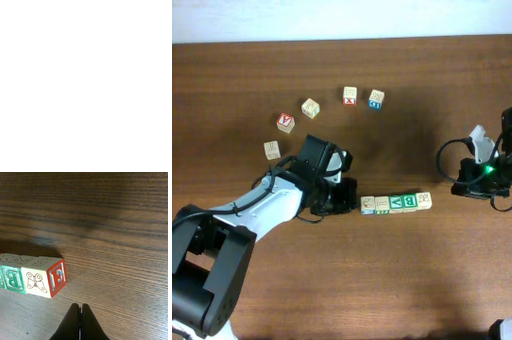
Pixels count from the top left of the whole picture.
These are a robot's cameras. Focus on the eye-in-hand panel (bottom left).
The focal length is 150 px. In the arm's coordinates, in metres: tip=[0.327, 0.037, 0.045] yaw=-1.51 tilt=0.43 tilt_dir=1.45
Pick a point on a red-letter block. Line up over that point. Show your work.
Red-letter block: at (56, 277)
Going straight down, the gripper lands at: (104, 274)
Error right in the picture ≈ -0.041 m
Error up in the picture ≈ -0.004 m
Picture right, in the arm's axes = (cos(yaw), sin(yaw)) = (cos(-1.51), sin(-1.51)) = (0.061, -0.998)
Picture up, in the arm's axes = (-sin(yaw), cos(yaw)) = (0.998, 0.061)
Move = error right * picture right + error up * picture up = -0.041 * (0.061, -0.998) + (-0.004) * (0.998, 0.061) = (-0.006, 0.041) m
Target = tip + move = (0.327, 0.037) + (-0.006, 0.041) = (0.321, 0.078) m
Distance to move = sqrt((-0.006)^2 + 0.041^2) = 0.041 m
Lined up to begin with (within 0.02 m)? 0.041 >= 0.02, so no
